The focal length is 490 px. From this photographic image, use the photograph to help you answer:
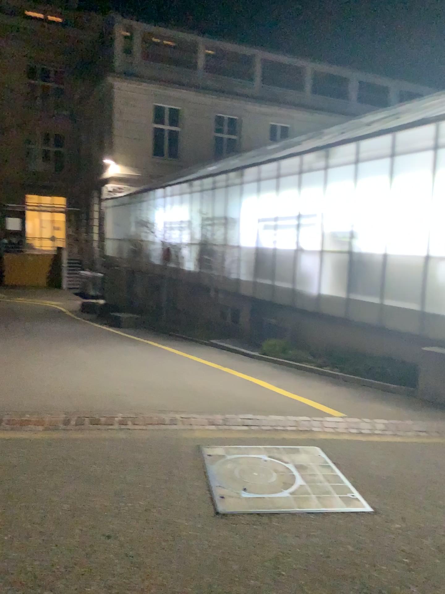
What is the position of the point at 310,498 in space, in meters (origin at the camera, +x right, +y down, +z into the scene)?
(0.62, 1.46, 3.45)

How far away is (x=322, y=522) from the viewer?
3.17 meters

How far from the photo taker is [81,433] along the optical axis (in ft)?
14.3

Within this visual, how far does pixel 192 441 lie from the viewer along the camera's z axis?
4379 mm

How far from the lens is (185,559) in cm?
272

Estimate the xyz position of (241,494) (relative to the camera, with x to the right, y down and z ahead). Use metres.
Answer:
(0.14, 1.43, 3.46)

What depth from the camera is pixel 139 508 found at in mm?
3211

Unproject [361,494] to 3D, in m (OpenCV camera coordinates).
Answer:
(1.02, 1.48, 3.59)

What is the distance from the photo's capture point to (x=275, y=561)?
9.02 feet

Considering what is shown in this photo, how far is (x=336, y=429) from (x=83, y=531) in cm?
272

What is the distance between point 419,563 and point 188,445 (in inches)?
81.0

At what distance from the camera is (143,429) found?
455 cm

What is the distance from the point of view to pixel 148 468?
3.79m

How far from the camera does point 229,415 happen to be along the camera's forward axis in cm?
498
